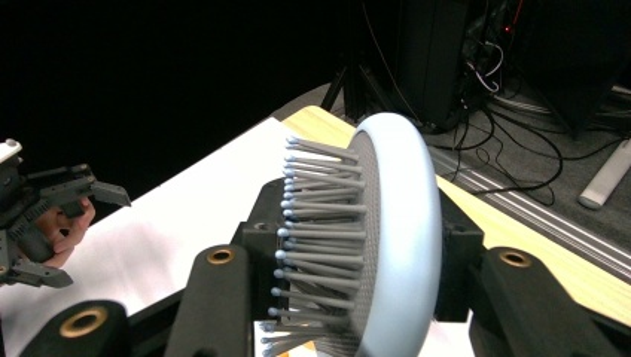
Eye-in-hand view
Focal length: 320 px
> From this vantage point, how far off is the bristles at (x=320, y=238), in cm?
8.2 cm
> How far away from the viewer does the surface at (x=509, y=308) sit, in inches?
2.3 in
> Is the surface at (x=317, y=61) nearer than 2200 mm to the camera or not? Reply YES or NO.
YES
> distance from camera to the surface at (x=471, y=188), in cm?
129.7 cm
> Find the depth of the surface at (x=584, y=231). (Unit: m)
1.105 m
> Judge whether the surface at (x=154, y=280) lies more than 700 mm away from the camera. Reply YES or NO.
NO
